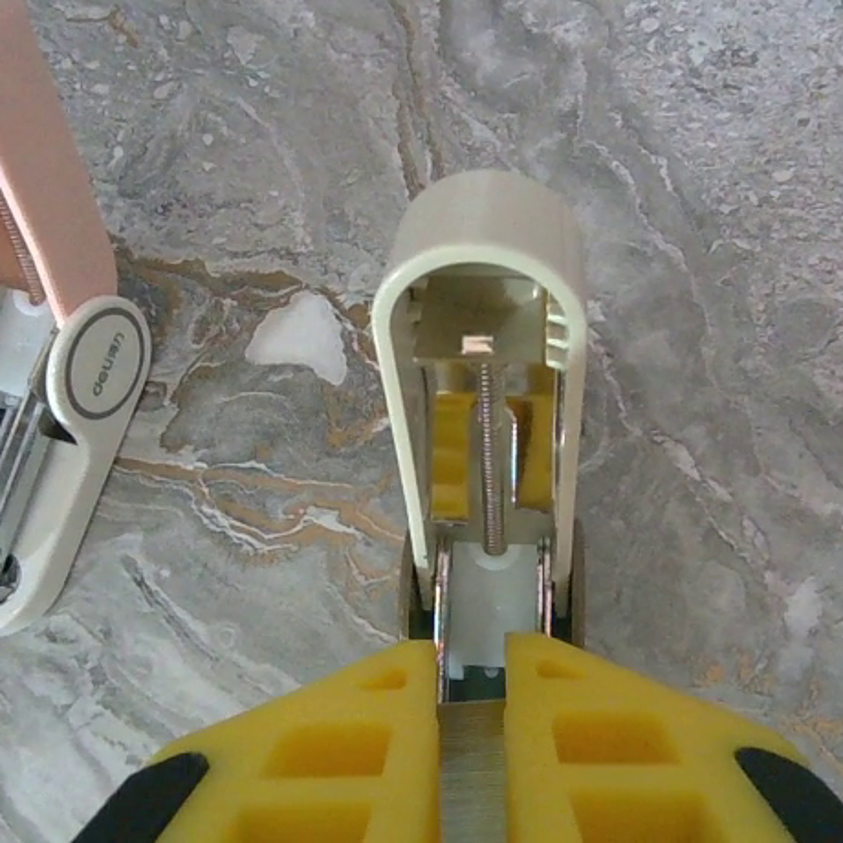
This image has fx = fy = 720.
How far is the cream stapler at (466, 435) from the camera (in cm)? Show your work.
Real size ≈ 2.2 cm
Edge pixels: (395, 438), (580, 432)
Apparent size = √((580 - 395)² + (438 - 432)²) = 185 px
Depth = focal length · real size / apparent size = 720 · 2.2 / 185 = 8.6 cm
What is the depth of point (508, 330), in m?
0.080
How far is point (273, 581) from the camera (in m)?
0.131
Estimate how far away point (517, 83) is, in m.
0.155
